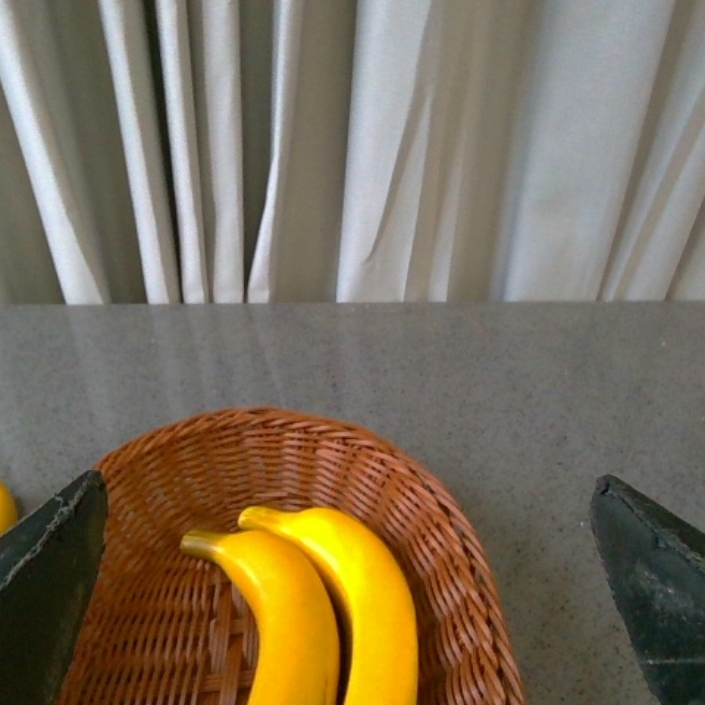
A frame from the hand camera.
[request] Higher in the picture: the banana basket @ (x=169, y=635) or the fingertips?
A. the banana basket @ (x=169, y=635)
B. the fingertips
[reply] B
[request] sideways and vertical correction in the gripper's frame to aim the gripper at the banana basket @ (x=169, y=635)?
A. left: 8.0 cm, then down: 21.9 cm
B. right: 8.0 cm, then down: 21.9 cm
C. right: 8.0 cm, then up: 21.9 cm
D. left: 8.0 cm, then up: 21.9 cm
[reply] A
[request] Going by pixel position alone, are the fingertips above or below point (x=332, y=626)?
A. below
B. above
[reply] B
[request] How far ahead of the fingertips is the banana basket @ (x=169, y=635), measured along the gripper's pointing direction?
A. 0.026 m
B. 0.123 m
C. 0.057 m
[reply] B
